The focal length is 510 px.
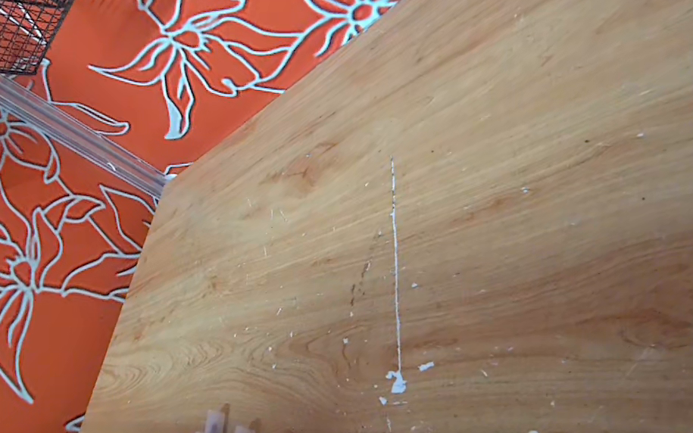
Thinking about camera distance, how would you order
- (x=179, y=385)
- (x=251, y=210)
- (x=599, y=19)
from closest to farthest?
1. (x=599, y=19)
2. (x=179, y=385)
3. (x=251, y=210)

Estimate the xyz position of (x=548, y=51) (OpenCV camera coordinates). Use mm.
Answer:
(121, -99, 362)

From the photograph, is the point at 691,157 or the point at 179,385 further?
the point at 179,385

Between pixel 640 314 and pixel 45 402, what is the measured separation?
0.740m

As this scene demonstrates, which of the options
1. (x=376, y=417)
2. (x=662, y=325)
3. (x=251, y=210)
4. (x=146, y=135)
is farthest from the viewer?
(x=146, y=135)

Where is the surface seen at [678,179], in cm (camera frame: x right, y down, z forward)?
(14.2, -1.6, 27.1)

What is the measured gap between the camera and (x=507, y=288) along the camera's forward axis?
0.992 feet

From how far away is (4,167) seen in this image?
715 millimetres

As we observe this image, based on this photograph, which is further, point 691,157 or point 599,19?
point 599,19

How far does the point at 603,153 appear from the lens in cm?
30.2

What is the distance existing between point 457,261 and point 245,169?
1.220ft

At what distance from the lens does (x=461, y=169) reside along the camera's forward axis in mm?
369

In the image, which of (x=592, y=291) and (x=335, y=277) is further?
(x=335, y=277)

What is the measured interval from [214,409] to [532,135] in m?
0.326

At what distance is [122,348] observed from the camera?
0.671 m

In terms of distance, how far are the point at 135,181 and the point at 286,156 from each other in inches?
17.47

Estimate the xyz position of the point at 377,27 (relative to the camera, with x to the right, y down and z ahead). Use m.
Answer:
(0.025, -0.182, 0.543)

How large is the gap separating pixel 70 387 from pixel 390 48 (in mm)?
639

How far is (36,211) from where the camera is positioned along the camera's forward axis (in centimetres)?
73.7

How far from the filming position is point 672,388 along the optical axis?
234 millimetres

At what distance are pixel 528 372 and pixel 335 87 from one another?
35.8 centimetres

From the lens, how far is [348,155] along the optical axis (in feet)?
1.565

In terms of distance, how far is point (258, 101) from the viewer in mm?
718
